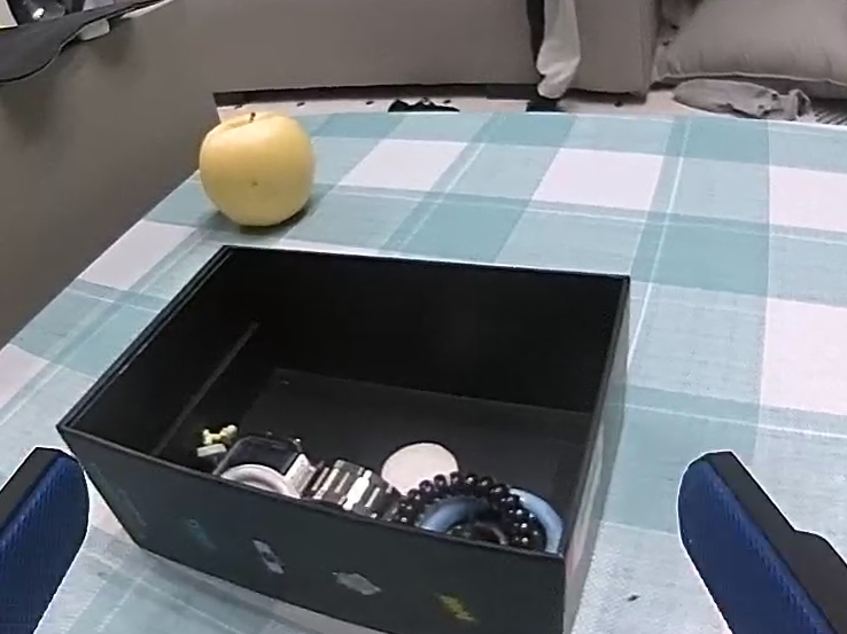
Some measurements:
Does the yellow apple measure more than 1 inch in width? yep
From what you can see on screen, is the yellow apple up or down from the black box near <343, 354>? up
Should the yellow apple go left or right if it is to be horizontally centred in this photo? right
